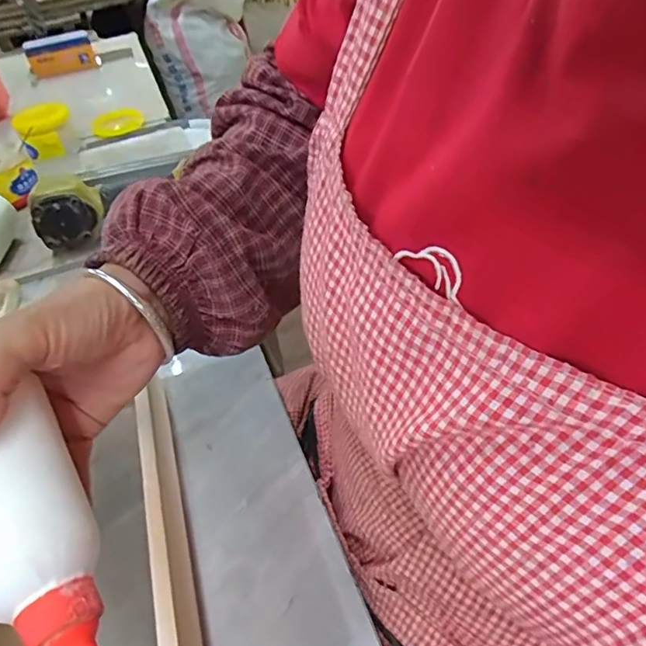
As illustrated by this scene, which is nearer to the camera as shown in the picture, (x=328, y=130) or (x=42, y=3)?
(x=328, y=130)

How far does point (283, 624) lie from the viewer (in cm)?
27.9

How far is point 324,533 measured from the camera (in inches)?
12.39

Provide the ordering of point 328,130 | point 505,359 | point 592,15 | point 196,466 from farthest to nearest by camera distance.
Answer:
point 196,466 → point 328,130 → point 505,359 → point 592,15

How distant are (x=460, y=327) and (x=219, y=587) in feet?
0.744

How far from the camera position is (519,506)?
147mm

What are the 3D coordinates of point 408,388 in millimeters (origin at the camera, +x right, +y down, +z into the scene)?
(27, 21, 174)

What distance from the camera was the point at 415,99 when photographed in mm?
176

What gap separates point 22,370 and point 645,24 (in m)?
0.224

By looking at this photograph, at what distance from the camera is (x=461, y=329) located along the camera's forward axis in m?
0.153

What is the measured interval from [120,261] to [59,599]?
15.2 cm

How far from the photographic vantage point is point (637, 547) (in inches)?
5.04

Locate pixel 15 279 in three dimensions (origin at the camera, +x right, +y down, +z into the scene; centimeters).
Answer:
(-31.4, -4.3, 54.6)

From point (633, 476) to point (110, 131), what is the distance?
34.91 inches

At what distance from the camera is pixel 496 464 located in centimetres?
15.1

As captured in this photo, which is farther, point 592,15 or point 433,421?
point 433,421

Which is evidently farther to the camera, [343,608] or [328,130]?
[343,608]

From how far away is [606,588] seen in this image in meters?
0.135

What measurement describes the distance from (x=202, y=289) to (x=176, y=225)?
0.114 ft

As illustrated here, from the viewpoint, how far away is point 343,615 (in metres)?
0.281

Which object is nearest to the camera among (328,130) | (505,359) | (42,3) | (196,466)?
(505,359)

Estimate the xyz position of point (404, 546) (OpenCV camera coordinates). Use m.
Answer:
(0.040, 0.111, 0.266)

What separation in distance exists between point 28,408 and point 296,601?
0.566 feet
